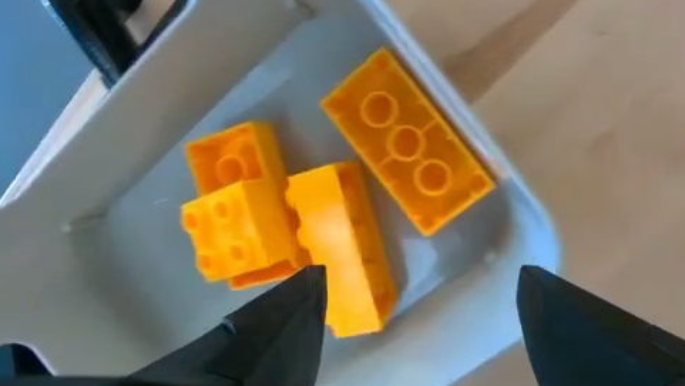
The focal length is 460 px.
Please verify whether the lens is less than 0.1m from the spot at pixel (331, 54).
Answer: no
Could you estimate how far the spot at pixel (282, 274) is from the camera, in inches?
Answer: roughly 7.5in
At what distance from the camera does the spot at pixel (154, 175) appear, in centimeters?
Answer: roughly 23.3cm
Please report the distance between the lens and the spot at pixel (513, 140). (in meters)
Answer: roughly 0.184m
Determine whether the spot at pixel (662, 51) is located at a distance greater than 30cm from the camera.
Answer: no
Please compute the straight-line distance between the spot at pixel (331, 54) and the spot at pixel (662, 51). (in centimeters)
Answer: roughly 13.1cm
